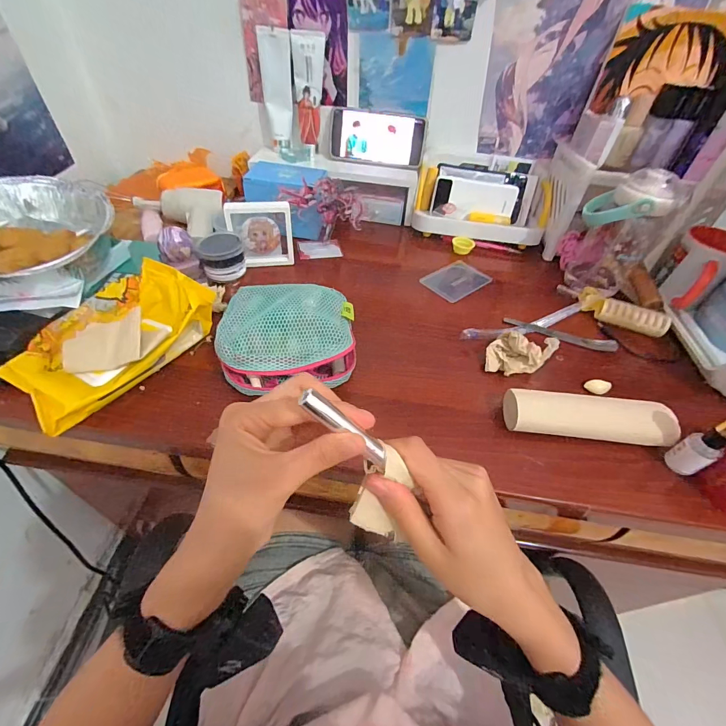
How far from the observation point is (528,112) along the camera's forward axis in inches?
23.61

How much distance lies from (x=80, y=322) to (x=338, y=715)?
1.511 ft

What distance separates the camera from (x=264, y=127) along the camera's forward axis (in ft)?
2.12

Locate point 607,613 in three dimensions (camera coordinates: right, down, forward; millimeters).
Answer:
(266, 272, 390)

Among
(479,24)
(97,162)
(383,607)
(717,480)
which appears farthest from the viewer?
(97,162)

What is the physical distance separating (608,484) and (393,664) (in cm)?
30.7

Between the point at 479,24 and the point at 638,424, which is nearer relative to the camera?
the point at 638,424

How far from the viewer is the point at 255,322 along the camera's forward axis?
0.39 meters

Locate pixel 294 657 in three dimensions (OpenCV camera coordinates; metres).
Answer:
(-0.070, 0.303, 0.369)

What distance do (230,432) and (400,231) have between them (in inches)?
22.72

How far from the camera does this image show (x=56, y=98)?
56.3 cm

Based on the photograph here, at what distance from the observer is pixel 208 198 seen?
0.56 m

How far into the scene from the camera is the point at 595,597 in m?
0.40

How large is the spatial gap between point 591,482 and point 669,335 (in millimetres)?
265

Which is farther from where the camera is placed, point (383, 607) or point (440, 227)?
point (440, 227)

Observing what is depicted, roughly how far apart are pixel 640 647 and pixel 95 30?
1794 millimetres

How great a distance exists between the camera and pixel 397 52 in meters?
0.56

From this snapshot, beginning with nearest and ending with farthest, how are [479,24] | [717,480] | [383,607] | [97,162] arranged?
[717,480] < [383,607] < [479,24] < [97,162]

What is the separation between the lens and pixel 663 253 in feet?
1.85

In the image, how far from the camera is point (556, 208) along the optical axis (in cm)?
60.7

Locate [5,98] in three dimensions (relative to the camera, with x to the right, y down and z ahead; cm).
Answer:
(-49.1, -36.4, 49.4)

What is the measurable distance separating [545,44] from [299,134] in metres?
0.41

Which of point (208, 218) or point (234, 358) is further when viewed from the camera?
point (208, 218)
